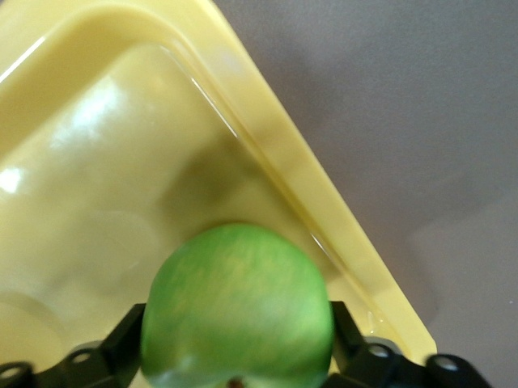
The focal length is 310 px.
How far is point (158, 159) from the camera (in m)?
0.138
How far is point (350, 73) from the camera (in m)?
0.129
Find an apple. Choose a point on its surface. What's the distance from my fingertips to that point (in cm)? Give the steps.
Where the fingertips would meet: at (240, 309), depth ~ 16.4 cm
Apple: at (236, 306), depth ~ 10.7 cm
Forward = object depth - fingertip depth = 10.7 - 16.4 = -5.7 cm
Right of the fingertips ~ 0.3 cm
Down from the fingertips ~ -2.2 cm
Total distance = sqrt(forward**2 + right**2 + down**2) = sqrt((-5.7)**2 + 0.3**2 + (-2.2)**2) = 6.1 cm
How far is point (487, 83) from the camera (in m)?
0.134
